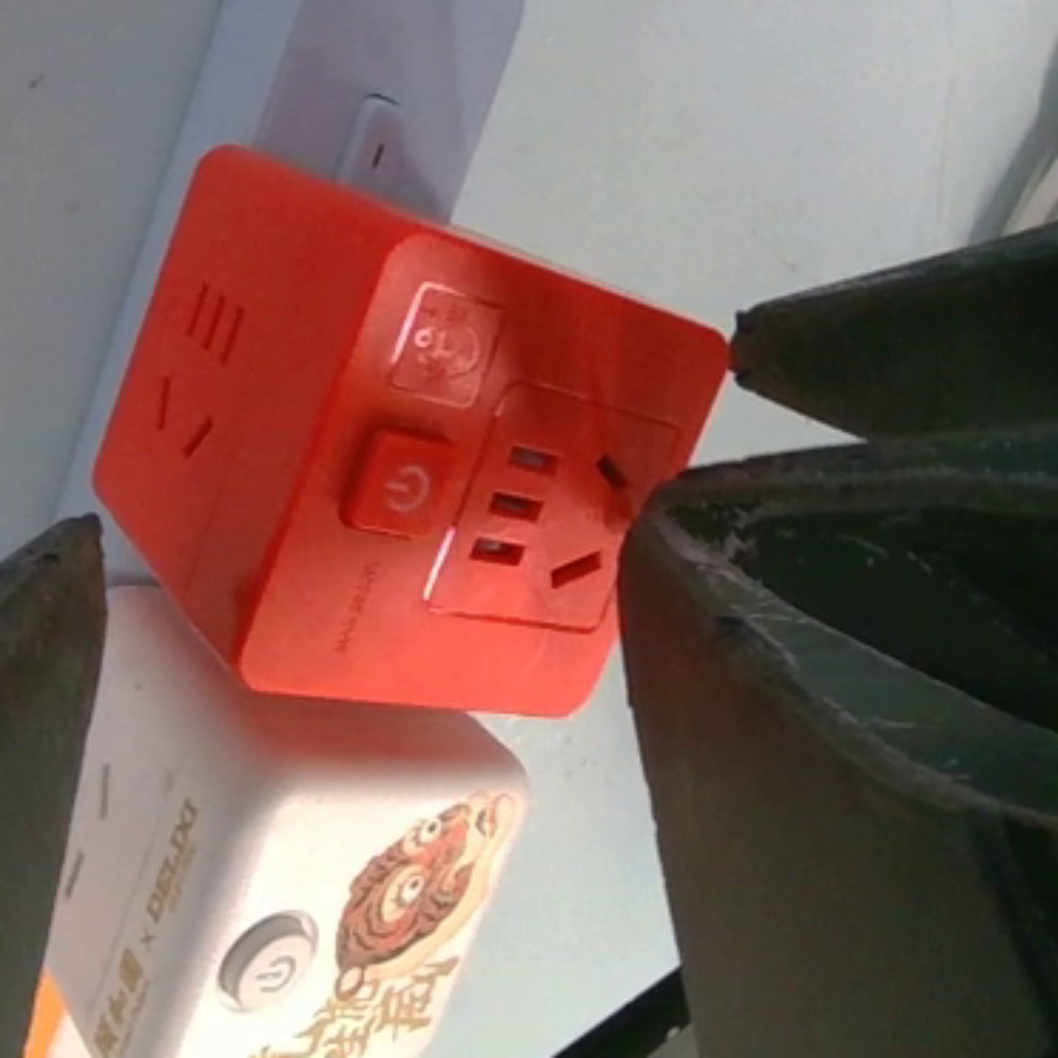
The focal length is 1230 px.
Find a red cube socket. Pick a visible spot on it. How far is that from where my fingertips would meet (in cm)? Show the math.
Where the fingertips would meet: at (360, 543), depth ~ 14.9 cm
Red cube socket: at (410, 413), depth ~ 14.6 cm
Forward = object depth - fingertip depth = 14.6 - 14.9 = -0.3 cm
Right of the fingertips ~ 0.6 cm
Down from the fingertips ~ -1.6 cm
Straight-line distance = sqrt(forward**2 + right**2 + down**2) = sqrt((-0.3)**2 + 0.6**2 + (-1.6)**2) = 1.7 cm
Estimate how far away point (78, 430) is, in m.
0.219
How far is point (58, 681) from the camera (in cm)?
11.6
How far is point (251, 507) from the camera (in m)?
0.149
